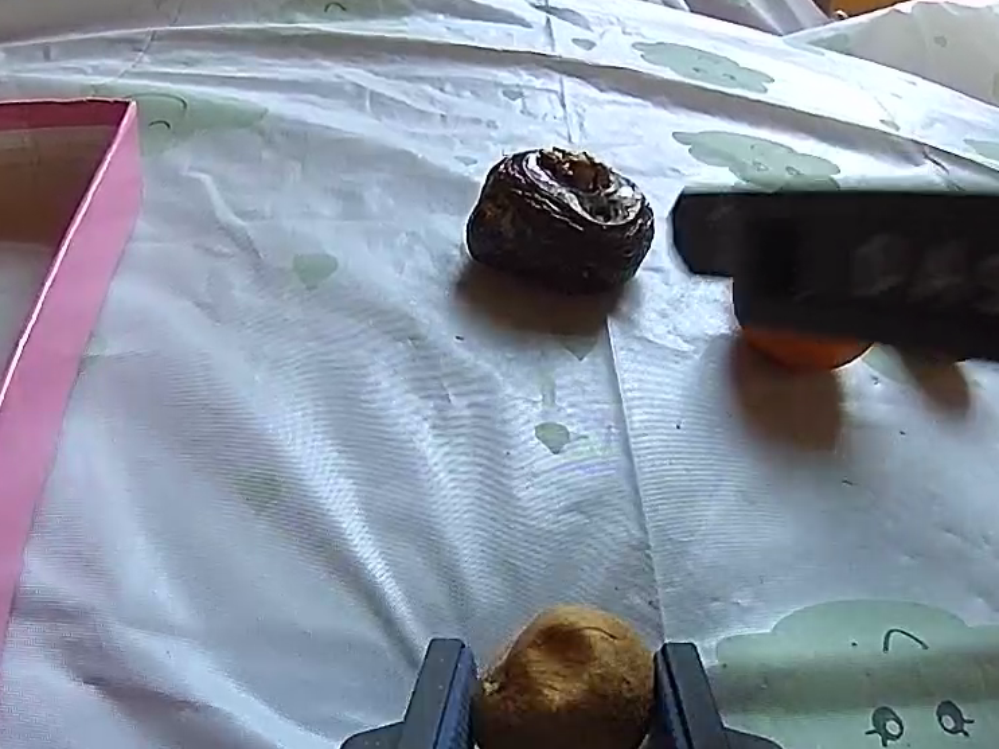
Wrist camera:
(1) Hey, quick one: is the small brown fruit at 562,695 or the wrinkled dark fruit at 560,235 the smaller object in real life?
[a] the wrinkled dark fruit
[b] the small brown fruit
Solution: [b]
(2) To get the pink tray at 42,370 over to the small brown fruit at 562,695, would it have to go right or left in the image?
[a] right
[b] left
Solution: [a]
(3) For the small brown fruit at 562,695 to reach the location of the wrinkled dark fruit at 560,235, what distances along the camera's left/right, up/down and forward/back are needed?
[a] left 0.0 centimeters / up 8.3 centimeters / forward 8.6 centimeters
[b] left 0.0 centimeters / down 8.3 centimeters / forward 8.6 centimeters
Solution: [a]
